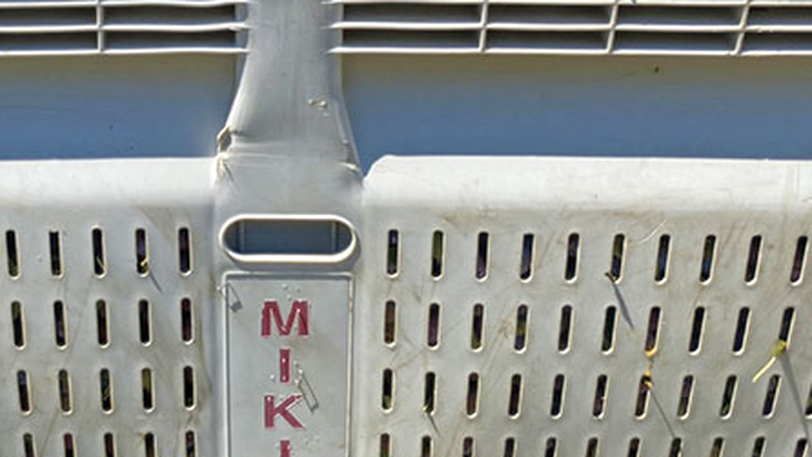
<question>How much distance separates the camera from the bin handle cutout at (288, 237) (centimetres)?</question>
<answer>Looks like 126.5 centimetres.</answer>
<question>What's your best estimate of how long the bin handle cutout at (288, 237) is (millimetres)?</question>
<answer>About 108 millimetres.</answer>
